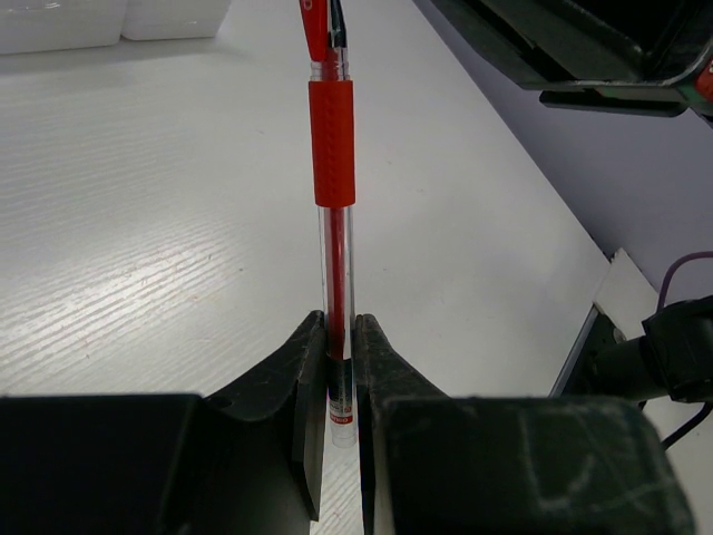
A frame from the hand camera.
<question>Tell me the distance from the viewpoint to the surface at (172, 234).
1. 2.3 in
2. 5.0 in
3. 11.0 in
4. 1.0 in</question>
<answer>3.</answer>
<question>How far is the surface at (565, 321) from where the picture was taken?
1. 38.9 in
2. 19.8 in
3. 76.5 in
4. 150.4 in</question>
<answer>2.</answer>
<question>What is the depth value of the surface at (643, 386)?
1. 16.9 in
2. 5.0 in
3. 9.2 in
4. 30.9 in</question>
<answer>1.</answer>
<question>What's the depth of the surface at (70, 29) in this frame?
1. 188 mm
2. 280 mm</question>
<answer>2.</answer>
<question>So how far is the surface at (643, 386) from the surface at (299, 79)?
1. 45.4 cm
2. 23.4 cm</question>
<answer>1.</answer>
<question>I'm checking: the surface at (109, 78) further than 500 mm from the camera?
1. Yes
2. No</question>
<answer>2.</answer>
